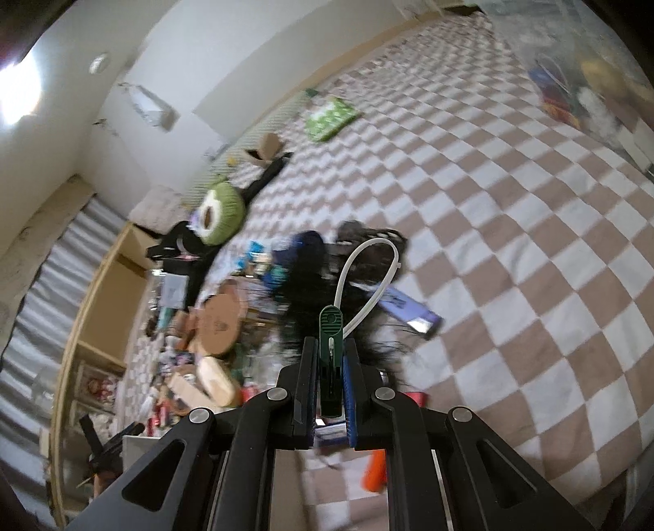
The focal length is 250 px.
What distance separates the spot at (232, 161) from the camera? Measure in centimetres. Number only.
108.6
What distance separates the spot at (296, 295) from the camera? Measure in centimetres. Number only.
25.1
What distance separates the spot at (473, 171) from the camera? Measure in centimetres. Number only.
24.3
